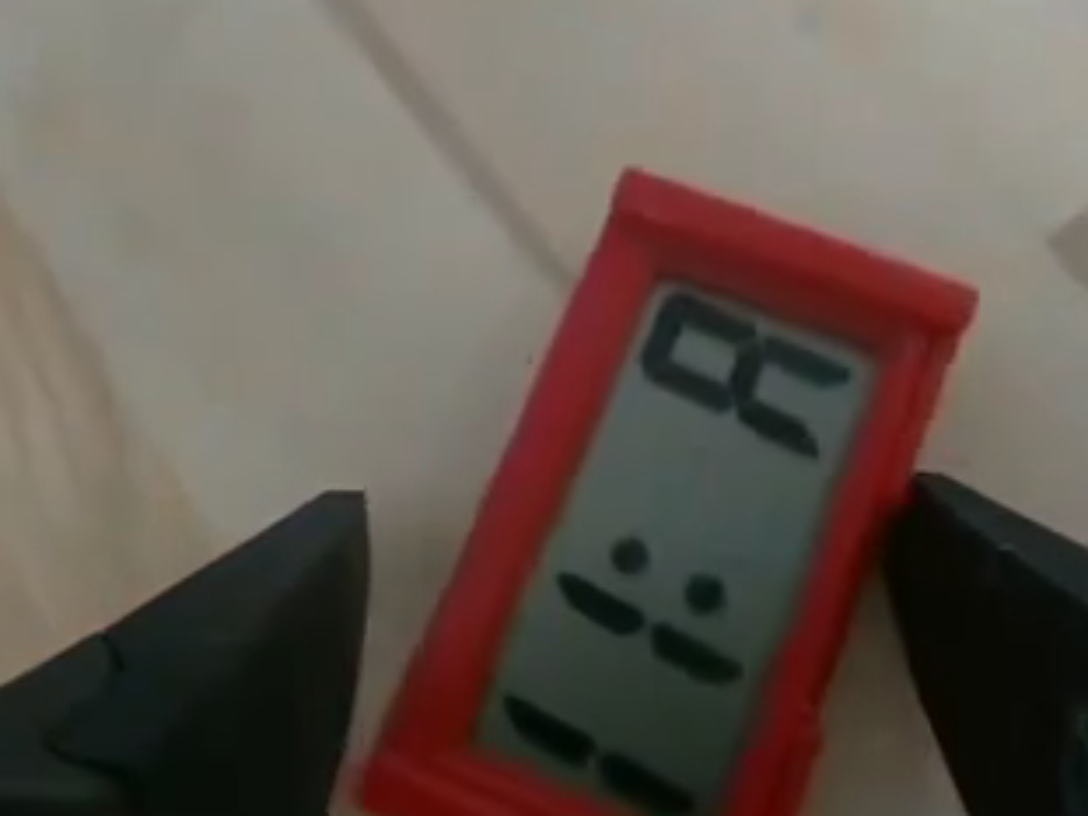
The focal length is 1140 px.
the grey display real-world length: 4.5 centimeters
the grey display width: 2.2 centimeters
